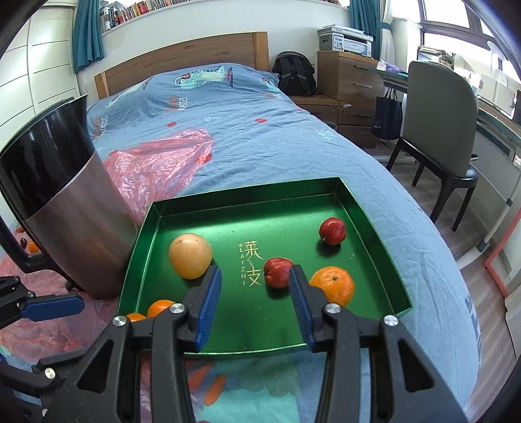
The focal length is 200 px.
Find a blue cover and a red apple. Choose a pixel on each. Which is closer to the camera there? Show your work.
Blue cover: pixel (266, 140), depth ≈ 48.0 cm
Red apple: pixel (331, 231), depth ≈ 22.1 cm
Depths: 22.1 < 48.0
Closer to the camera: red apple
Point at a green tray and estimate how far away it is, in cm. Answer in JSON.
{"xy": [250, 225], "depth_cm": 27.2}
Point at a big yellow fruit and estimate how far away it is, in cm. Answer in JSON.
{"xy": [190, 254], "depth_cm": 20.1}
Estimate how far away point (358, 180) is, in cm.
32.3
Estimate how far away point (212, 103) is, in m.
0.906
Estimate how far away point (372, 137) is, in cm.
146.2
